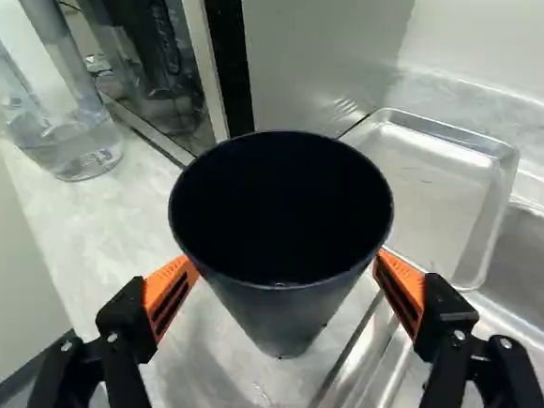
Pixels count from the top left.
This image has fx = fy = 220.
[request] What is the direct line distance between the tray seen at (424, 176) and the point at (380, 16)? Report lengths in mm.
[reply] 225 millimetres
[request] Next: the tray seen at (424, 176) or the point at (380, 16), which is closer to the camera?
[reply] the point at (380, 16)
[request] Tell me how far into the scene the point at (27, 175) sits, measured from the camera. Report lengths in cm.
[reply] 37.8 centimetres
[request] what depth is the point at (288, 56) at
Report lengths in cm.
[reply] 19.7 centimetres
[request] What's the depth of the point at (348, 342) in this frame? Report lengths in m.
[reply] 0.195 metres
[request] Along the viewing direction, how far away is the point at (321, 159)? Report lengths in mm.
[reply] 123 millimetres
